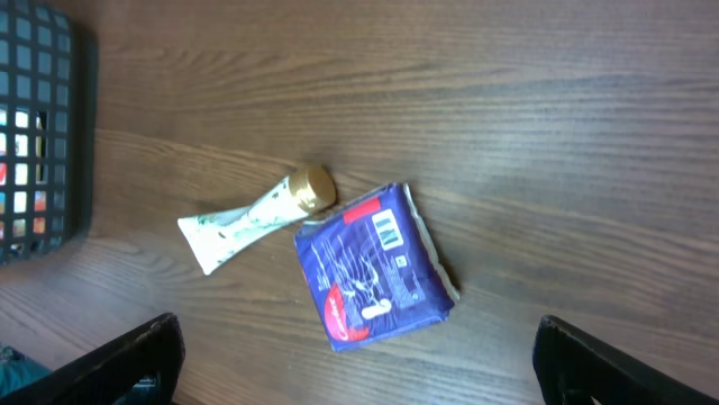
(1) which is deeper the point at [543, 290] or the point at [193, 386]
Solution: the point at [193, 386]
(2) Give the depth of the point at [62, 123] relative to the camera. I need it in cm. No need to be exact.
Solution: approximately 51 centimeters
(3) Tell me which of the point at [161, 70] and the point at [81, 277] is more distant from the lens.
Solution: the point at [81, 277]
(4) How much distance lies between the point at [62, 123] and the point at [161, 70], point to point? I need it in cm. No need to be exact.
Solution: approximately 16 centimeters
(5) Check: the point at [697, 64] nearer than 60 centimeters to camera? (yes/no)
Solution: yes
